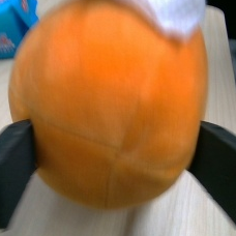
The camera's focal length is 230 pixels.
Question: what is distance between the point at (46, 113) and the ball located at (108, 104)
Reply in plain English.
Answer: 2.3 centimeters or so.

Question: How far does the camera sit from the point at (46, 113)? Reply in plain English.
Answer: Its depth is about 7.8 centimeters.

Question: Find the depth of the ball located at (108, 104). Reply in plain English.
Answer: Roughly 7.3 centimeters from the viewpoint.

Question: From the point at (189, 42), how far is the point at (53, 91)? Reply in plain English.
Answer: ~5.1 centimeters

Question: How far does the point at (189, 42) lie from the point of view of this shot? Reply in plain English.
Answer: The depth is 8.3 centimeters.

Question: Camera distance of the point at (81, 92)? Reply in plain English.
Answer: Estimated at 7.3 centimeters.

